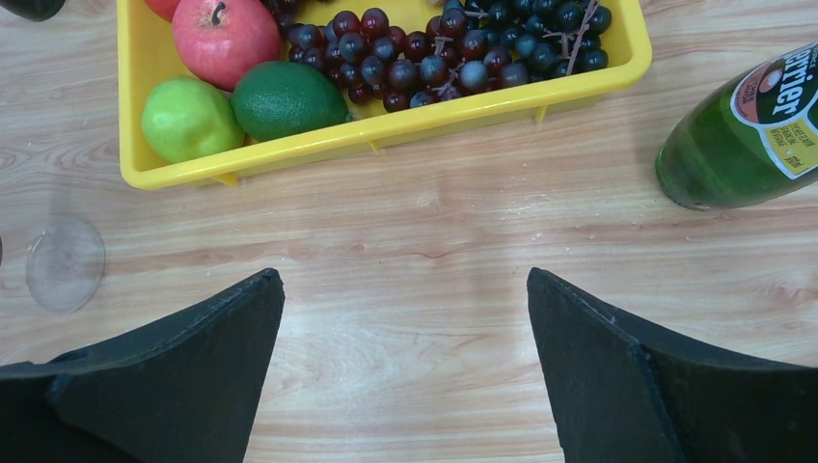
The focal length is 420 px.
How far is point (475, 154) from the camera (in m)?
0.321
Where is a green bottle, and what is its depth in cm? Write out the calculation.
Location: (737, 158)
Endpoints: (726, 84), (775, 197)
Size in pixels = √((775 - 726)² + (197 - 84)²) = 123 px
Physical size ≈ 6.5 cm
Distance from the camera = focal length × physical size / size in pixels = 420 × 6.5 / 123 = 22.2 cm
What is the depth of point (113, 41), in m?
0.405
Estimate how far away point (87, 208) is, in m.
0.380
